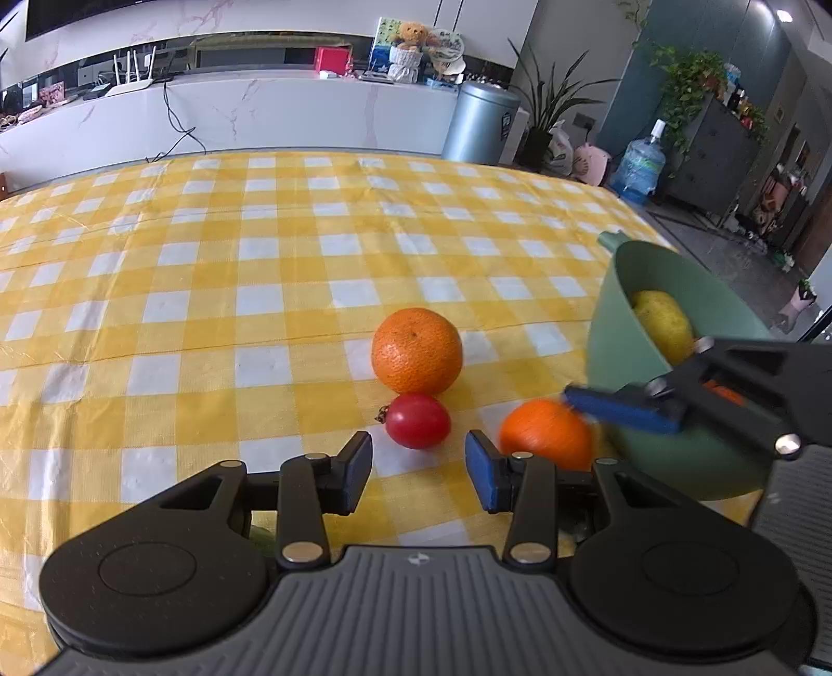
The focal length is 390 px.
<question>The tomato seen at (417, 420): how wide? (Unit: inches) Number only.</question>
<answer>1.2</answer>
